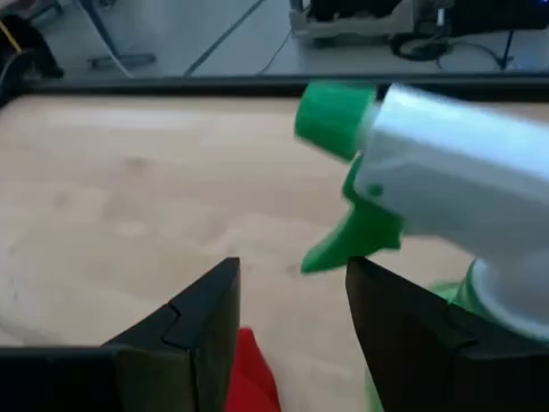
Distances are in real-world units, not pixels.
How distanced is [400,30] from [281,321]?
216.1 cm

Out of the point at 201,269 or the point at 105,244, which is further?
the point at 105,244

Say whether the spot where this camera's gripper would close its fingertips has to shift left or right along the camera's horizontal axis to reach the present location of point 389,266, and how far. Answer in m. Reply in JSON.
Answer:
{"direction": "right", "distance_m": 0.068}

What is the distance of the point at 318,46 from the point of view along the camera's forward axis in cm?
225.9

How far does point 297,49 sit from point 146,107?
2.00 m

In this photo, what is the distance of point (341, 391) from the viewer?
194 mm

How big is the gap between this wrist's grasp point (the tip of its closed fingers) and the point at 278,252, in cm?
15.8

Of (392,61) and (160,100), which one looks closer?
(160,100)

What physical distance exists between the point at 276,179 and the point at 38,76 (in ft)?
1.73

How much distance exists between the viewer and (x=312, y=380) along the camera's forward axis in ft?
0.66

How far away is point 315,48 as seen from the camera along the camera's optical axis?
2249mm

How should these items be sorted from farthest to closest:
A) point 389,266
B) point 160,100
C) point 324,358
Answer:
point 160,100, point 389,266, point 324,358

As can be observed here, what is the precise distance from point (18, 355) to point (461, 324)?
0.218 ft

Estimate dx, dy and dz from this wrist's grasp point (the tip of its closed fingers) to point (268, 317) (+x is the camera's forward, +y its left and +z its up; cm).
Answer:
(12.4, 0.9, -5.1)

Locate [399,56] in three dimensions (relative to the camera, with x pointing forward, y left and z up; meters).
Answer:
(2.007, -0.662, 0.793)

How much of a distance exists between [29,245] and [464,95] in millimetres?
418

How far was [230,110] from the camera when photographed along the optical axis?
0.42 m

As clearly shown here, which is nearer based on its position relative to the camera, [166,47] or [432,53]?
[432,53]

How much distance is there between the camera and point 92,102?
0.53 meters

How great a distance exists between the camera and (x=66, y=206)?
14.42 inches

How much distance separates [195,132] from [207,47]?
209.8cm

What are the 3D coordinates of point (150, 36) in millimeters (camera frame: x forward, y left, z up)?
(2578, 877, 1197)

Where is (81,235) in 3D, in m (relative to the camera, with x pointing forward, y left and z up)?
(0.330, 0.176, -0.027)

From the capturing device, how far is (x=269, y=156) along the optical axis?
13.67 inches

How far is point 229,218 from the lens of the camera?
302mm

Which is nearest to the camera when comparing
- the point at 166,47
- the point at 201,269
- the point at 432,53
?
the point at 201,269

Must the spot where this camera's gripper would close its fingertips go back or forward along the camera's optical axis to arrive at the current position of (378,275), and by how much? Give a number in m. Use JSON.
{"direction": "back", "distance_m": 0.018}
